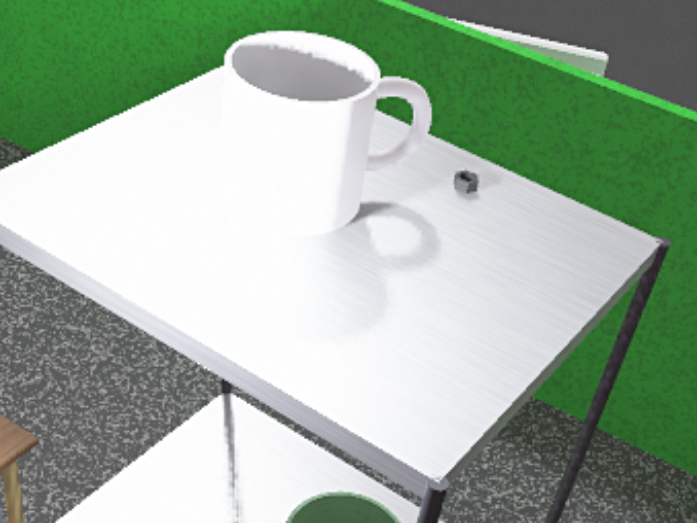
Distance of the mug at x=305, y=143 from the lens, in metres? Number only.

0.54

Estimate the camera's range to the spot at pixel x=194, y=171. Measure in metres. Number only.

0.61

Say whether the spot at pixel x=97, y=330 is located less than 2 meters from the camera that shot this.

yes

